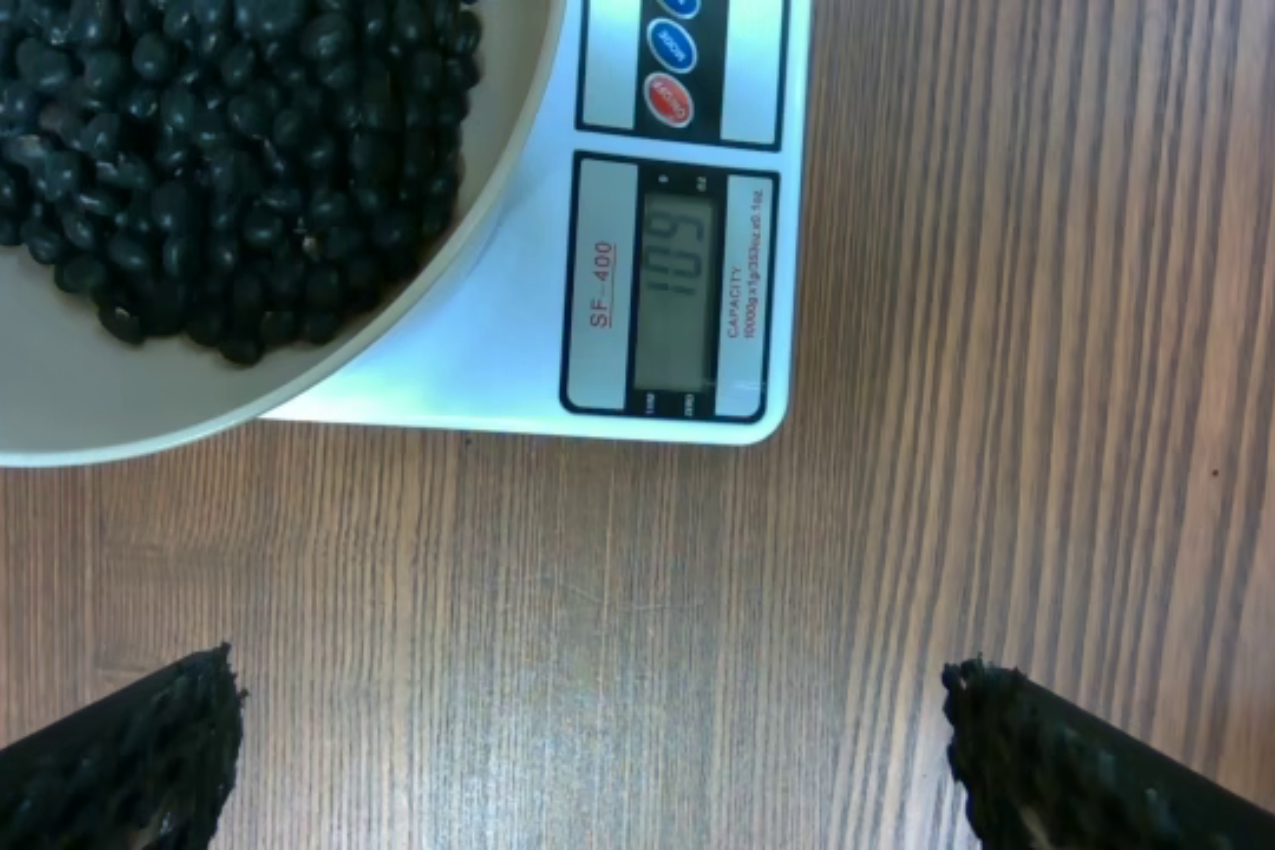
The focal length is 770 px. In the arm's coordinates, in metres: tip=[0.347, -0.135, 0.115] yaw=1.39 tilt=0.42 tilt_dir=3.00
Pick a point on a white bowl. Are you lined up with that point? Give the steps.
White bowl: at (1, 386)
Spot straight below the gripper: (619, 529)
Gap right in the image ≈ -0.117 m
Gap up in the image ≈ 0.039 m
Image right, in the arm's axes = (cos(yaw), sin(yaw)) = (cos(1.39), sin(1.39)) = (0.180, 0.984)
Image up, in the arm's axes = (-sin(yaw), cos(yaw)) = (-0.984, 0.180)
Move = gap right × image right + gap up × image up = -0.117 × (0.180, 0.984) + 0.039 × (-0.984, 0.180) = (-0.059, -0.108) m
Goal = tip + move = (0.347, -0.135) + (-0.059, -0.108) = (0.288, -0.243) m
Length of the move = √((-0.059)² + (-0.108)²) = 0.123 m
Lined up (within 0.02 m)? 0.123 ≥ 0.02, so no
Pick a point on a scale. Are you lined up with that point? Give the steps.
Scale: at (607, 334)
Spot straight below the gripper: (619, 529)
Gap right in the image ≈ -0.003 m
Gap up in the image ≈ 0.054 m
Image right, in the arm's axes = (cos(yaw), sin(yaw)) = (cos(1.39), sin(1.39)) = (0.180, 0.984)
Image up, in the arm's axes = (-sin(yaw), cos(yaw)) = (-0.984, 0.180)
Move = gap right × image right + gap up × image up = -0.003 × (0.180, 0.984) + 0.054 × (-0.984, 0.180) = (-0.054, 0.007) m
Goal = tip + move = (0.347, -0.135) + (-0.054, 0.007) = (0.293, -0.128) m
Length of the move = √((-0.054)² + 0.007²) = 0.054 m
Lined up (within 0.02 m)? 0.054 ≥ 0.02, so no
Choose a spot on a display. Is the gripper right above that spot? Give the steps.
Display: at (671, 362)
Spot straight below the gripper: (619, 529)
Gap right in the image ≈ 0.014 m
Gap up in the image ≈ 0.047 m
Image right, in the arm's axes = (cos(yaw), sin(yaw)) = (cos(1.39), sin(1.39)) = (0.180, 0.984)
Image up, in the arm's axes = (-sin(yaw), cos(yaw)) = (-0.984, 0.180)
Move = gap right × image right + gap up × image up = 0.014 × (0.180, 0.984) + 0.047 × (-0.984, 0.180) = (-0.044, 0.022) m
Goal = tip + move = (0.347, -0.135) + (-0.044, 0.022) = (0.303, -0.113) m
Length of the move = √((-0.044)² + 0.022²) = 0.049 m
Lined up (within 0.02 m)? 0.049 ≥ 0.02, so no
